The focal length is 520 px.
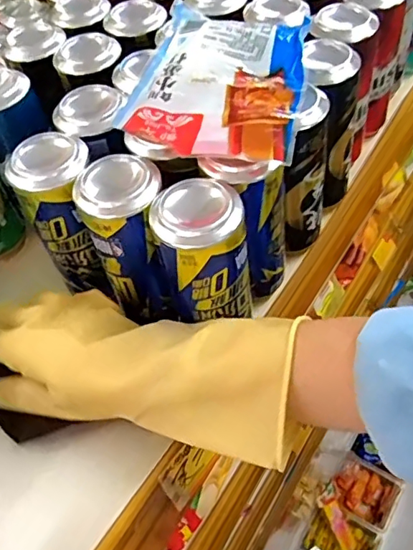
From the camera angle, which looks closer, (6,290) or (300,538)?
(6,290)

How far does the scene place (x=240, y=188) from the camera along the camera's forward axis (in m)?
0.370

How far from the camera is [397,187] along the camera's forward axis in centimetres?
90.7

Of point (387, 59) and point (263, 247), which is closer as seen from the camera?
point (263, 247)

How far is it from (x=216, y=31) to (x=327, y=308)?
43.7cm

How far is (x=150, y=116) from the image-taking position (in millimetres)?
381

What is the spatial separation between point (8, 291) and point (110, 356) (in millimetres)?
259

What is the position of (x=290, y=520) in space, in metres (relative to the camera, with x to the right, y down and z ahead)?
(0.237, 0.690, 1.456)

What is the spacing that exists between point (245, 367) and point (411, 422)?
0.342 ft

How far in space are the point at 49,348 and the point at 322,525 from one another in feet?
4.490

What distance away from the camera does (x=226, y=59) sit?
1.361ft

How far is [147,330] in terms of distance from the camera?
0.390 m

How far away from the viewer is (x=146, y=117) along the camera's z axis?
0.380m

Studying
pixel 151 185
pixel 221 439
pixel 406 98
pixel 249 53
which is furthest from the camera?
pixel 406 98

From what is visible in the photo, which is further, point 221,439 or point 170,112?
point 170,112

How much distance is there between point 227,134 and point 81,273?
0.617 ft

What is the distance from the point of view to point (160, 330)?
1.280 ft

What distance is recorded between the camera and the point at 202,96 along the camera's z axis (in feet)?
1.274

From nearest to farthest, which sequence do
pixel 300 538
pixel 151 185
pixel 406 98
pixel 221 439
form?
pixel 221 439
pixel 151 185
pixel 406 98
pixel 300 538

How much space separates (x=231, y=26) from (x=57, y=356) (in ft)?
0.964

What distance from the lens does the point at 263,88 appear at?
0.392 m

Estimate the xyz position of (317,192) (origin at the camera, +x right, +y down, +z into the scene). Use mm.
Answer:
(96, -72, 452)

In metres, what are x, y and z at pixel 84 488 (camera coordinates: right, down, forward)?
(-0.101, 0.177, 0.437)
